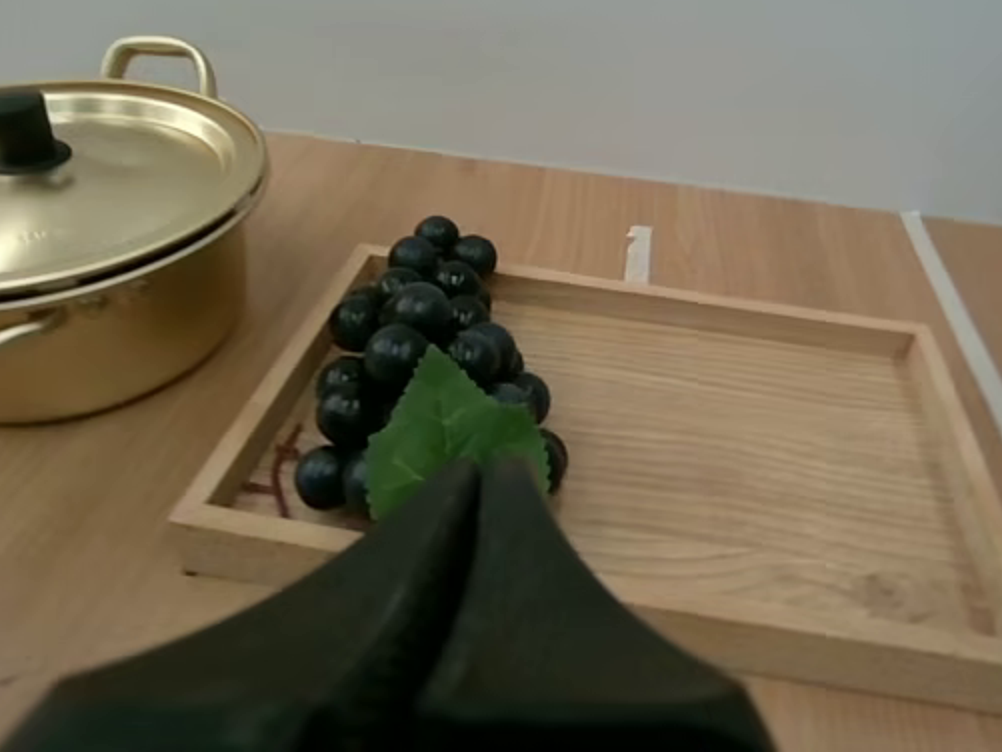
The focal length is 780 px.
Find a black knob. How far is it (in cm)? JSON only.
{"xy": [17, 129], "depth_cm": 27.6}
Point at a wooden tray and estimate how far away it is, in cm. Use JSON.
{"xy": [771, 455], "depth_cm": 29.2}
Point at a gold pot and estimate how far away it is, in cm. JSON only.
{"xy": [69, 257], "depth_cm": 25.4}
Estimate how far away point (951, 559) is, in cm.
25.9
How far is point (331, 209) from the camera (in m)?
0.430
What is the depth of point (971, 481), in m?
0.270
